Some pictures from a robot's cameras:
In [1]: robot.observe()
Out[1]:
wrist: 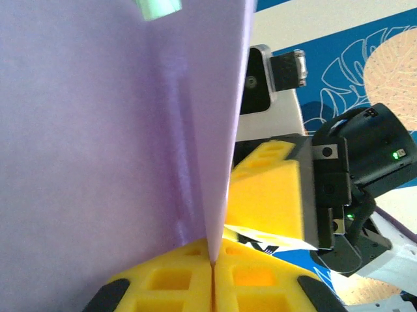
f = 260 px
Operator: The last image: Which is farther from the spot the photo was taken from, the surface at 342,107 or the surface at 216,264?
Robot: The surface at 342,107, by depth.
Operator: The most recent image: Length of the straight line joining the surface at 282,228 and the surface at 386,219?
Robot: Straight line: 27.3 centimetres.
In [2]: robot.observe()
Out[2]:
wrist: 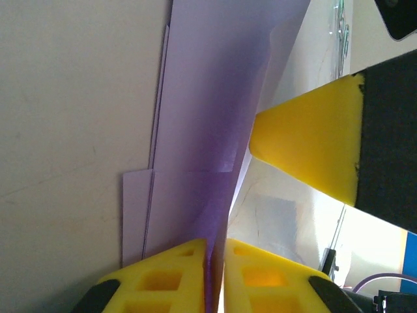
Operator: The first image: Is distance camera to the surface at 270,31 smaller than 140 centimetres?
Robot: Yes.
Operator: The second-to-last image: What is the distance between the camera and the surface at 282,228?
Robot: Estimated at 10.1 centimetres.
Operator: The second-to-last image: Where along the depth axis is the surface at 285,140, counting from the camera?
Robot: 14.5 centimetres.
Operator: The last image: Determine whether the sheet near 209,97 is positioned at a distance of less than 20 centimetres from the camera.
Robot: Yes.
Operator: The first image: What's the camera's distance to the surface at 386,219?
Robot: 30.0 centimetres or so.
